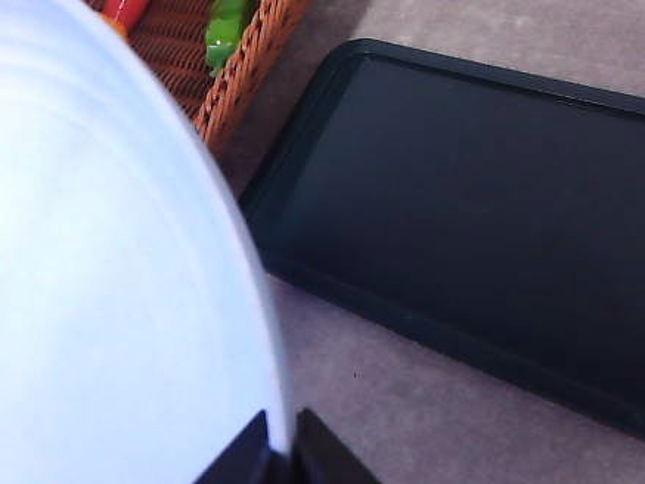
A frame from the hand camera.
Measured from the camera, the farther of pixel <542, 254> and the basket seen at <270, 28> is the basket seen at <270, 28>.
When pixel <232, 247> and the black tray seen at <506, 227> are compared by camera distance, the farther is the black tray seen at <506, 227>.
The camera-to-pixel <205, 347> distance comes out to 15 centimeters.
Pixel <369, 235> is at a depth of 37 centimeters.
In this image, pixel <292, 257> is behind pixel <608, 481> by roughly 9 centimeters.
